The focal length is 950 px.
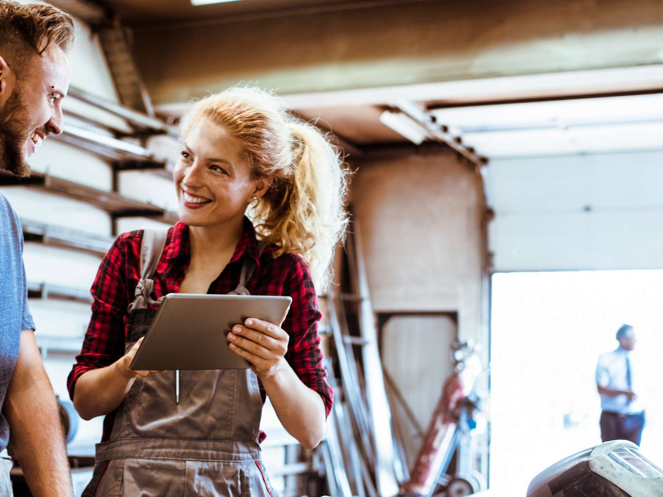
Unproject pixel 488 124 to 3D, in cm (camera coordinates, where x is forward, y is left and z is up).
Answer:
(825, -130, 104)

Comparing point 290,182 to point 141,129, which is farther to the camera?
point 141,129

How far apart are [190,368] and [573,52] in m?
4.30

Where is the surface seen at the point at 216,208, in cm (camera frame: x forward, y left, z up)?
(189, 23, 8)

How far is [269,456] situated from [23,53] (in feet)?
19.4

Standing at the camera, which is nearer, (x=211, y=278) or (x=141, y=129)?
(x=211, y=278)

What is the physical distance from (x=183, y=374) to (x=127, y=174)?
15.0ft

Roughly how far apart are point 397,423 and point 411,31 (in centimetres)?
488

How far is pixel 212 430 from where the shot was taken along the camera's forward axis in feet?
5.80

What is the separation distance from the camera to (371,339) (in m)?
9.56

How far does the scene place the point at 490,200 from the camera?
9.55 meters

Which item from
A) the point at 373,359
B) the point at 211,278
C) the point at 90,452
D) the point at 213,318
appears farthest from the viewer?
the point at 373,359

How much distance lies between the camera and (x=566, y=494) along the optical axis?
5.83 feet

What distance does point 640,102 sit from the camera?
24.2ft

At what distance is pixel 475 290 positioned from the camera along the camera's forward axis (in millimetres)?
9501

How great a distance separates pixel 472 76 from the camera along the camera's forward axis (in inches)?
220

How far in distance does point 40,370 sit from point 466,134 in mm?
7233

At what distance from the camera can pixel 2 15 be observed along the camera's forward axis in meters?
1.46

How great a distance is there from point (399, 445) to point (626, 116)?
3.75 metres

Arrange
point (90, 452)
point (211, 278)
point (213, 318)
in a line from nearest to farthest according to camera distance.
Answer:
point (213, 318) → point (211, 278) → point (90, 452)

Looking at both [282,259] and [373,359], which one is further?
[373,359]

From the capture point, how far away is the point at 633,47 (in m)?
5.38

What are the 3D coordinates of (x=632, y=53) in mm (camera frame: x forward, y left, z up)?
(5375, -1602, 1049)
